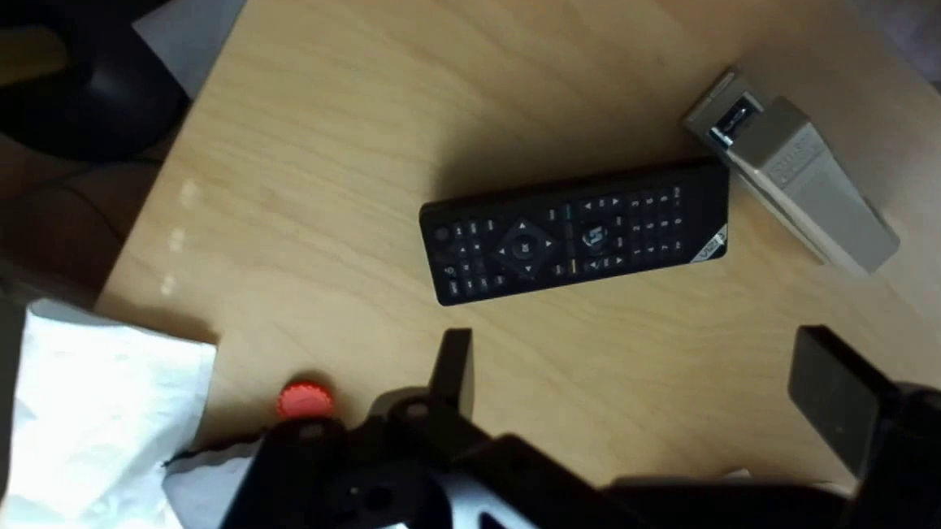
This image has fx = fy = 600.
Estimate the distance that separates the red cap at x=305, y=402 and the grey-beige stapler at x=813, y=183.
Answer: 0.301 meters
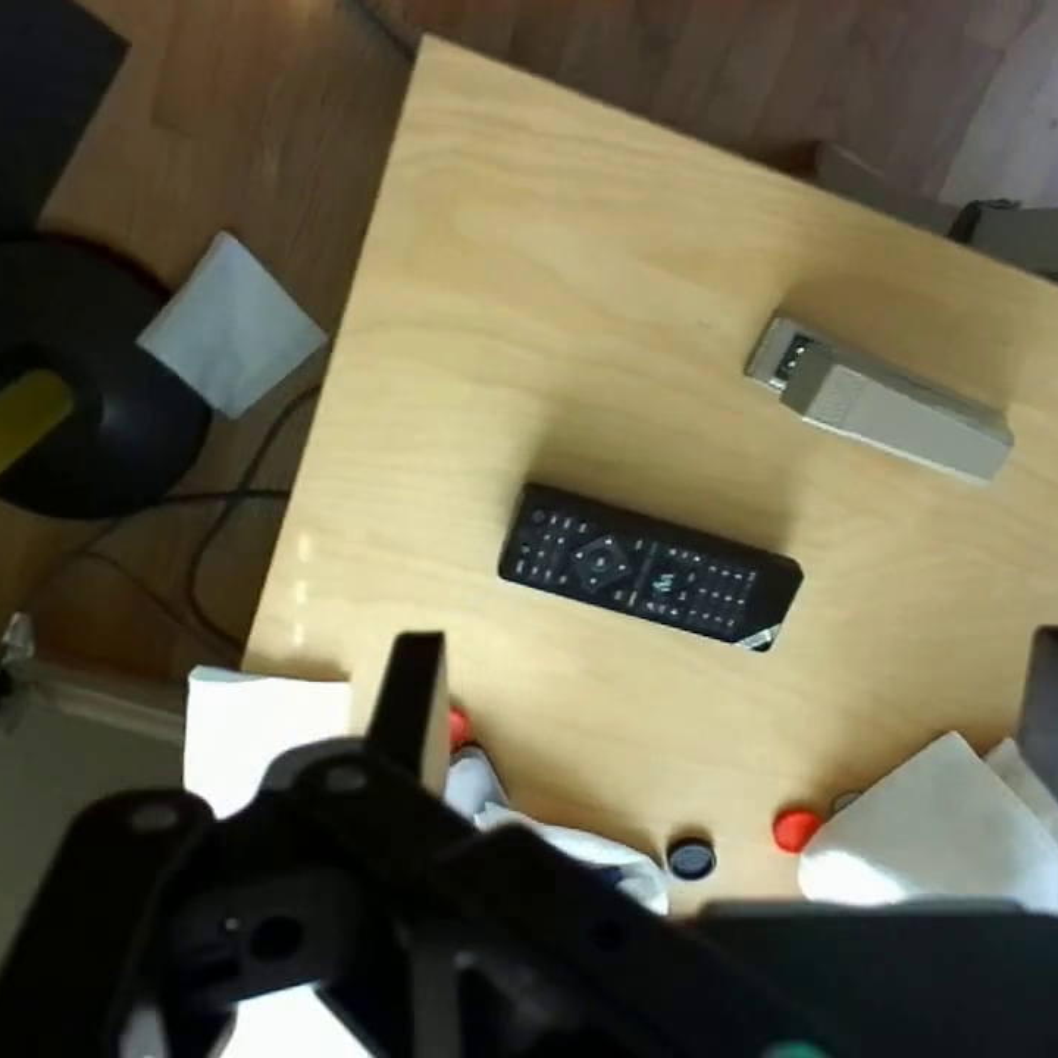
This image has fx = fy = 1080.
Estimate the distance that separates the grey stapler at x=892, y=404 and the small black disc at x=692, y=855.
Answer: 0.320 meters
